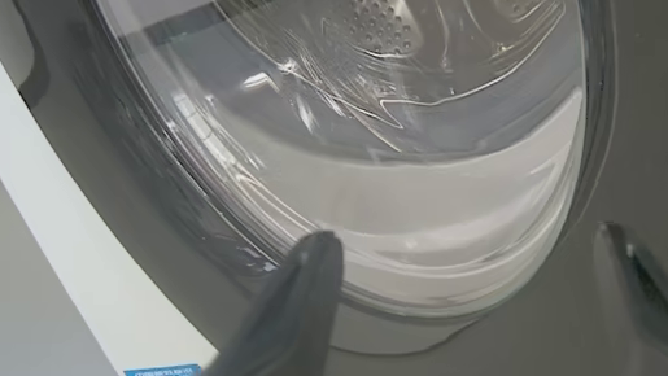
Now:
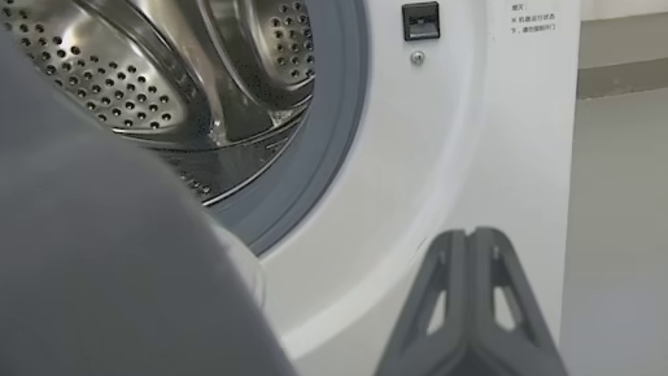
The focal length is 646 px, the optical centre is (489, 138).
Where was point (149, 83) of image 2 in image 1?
[397, 13]
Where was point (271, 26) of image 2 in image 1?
out of view
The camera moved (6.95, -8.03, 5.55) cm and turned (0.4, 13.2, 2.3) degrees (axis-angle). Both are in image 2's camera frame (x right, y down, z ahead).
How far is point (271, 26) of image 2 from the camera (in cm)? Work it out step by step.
In image 1: out of view, so can't triangulate
Estimated depth ~ 69.2 cm
